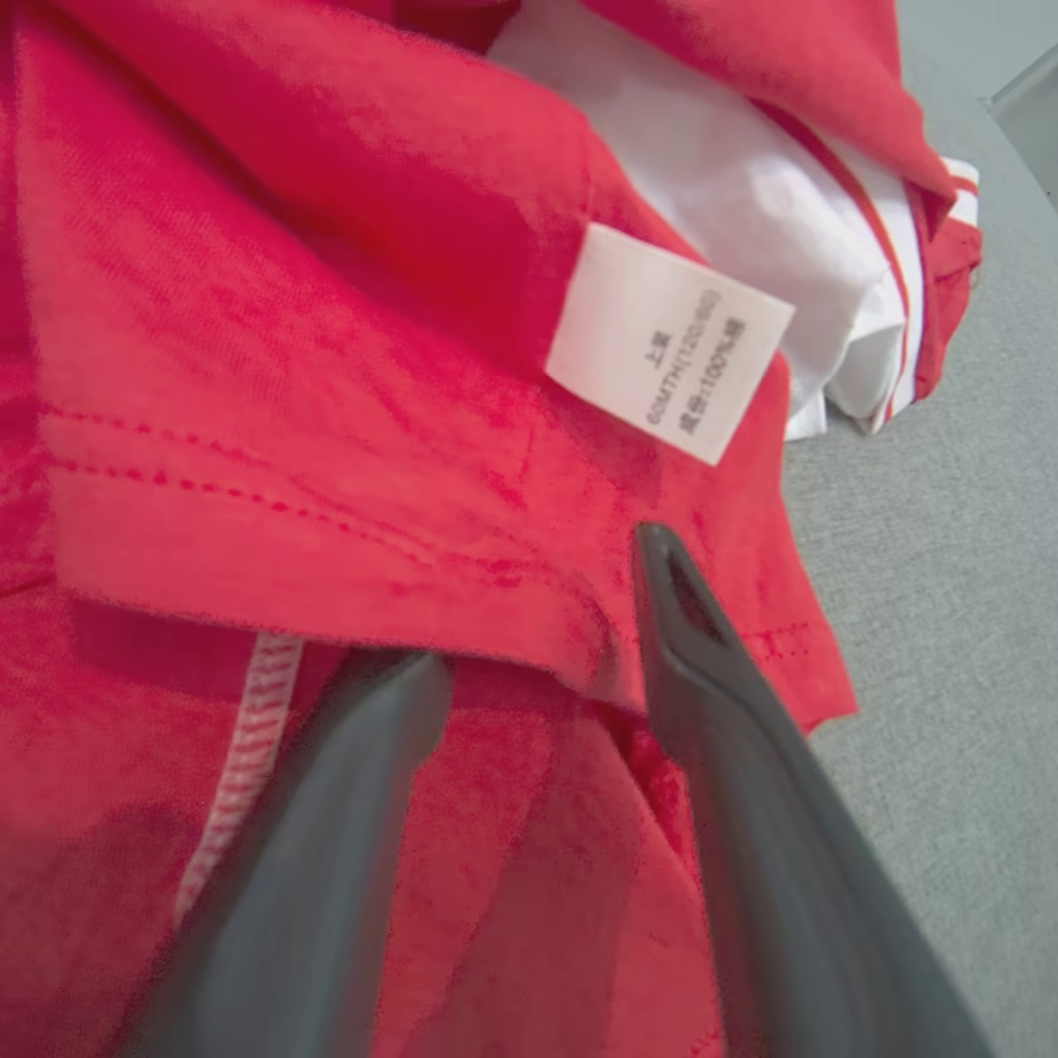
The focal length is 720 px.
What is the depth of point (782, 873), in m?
0.06
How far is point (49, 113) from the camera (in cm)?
8.3
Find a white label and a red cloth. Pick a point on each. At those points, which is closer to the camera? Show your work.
White label: pixel (666, 340), depth ≈ 10.4 cm
Red cloth: pixel (78, 281), depth ≈ 8.1 cm
Depths: 8.1 < 10.4
Closer: red cloth
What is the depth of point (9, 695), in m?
0.08
